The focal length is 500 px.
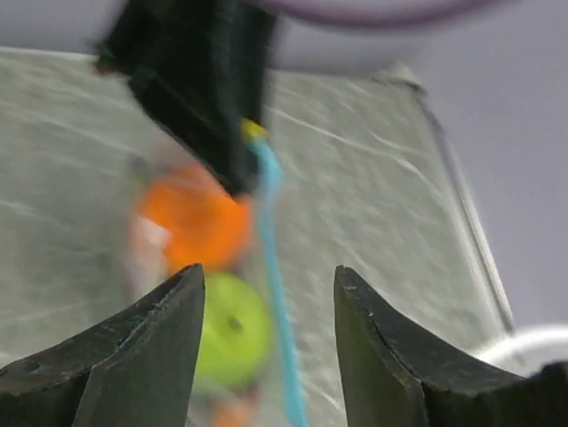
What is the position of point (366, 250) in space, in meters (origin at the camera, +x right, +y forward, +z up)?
(0.101, 0.617, -0.045)

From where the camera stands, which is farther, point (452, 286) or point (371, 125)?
point (371, 125)

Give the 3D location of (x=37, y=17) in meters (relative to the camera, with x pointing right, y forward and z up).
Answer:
(-0.273, 0.550, 0.217)

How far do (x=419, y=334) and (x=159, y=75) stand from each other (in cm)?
19.8

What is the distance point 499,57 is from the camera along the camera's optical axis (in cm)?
65.0

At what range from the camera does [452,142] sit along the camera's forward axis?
74.4 cm

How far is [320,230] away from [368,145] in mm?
162

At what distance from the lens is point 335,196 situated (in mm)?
633

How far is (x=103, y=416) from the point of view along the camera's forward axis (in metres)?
0.07

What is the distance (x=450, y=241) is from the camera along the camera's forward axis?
0.68m

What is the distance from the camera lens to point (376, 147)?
0.70 m

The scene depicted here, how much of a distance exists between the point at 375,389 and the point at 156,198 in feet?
0.85

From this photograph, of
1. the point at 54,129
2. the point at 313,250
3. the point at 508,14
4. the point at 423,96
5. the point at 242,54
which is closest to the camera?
the point at 242,54

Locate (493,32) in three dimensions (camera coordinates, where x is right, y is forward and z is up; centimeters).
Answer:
(27.6, 65.5, 23.8)

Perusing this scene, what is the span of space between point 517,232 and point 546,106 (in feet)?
0.53

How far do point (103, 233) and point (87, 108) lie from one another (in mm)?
147

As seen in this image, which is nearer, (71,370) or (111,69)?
(71,370)

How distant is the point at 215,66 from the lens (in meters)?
0.23

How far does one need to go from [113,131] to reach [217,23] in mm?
366

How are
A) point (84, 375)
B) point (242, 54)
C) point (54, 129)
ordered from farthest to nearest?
point (54, 129) > point (242, 54) > point (84, 375)

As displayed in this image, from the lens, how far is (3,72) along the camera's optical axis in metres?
0.52

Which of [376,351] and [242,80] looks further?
[242,80]

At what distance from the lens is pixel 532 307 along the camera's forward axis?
637 mm
